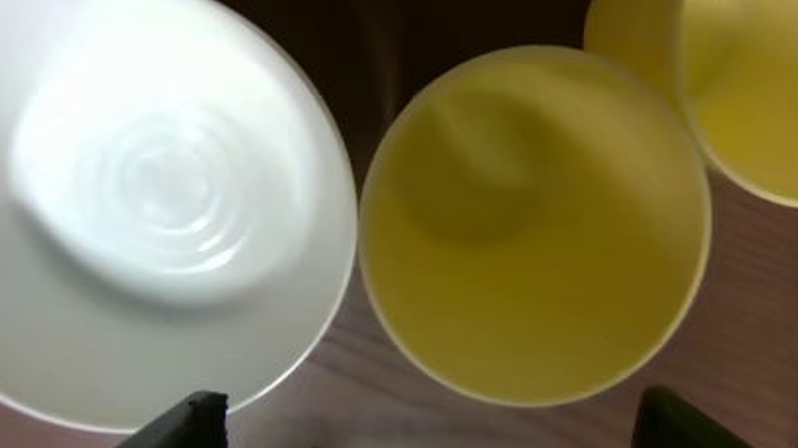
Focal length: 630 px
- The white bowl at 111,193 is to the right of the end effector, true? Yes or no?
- no
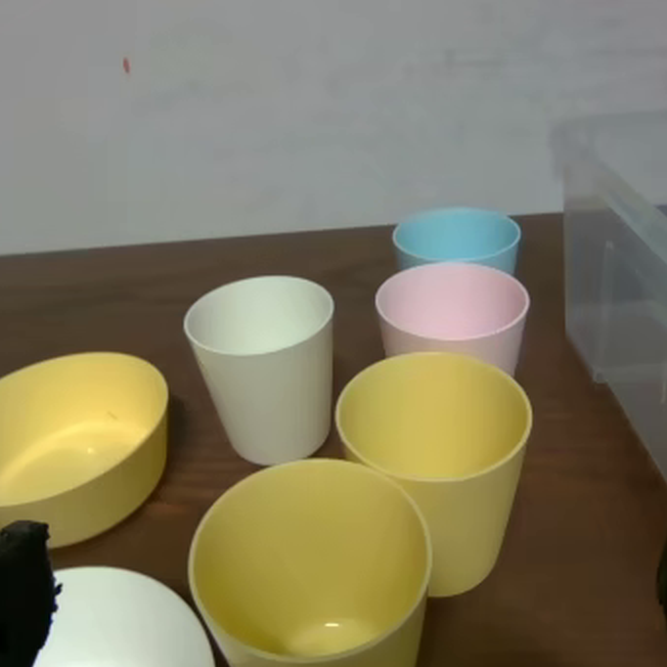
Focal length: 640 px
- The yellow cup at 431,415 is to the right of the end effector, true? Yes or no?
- yes
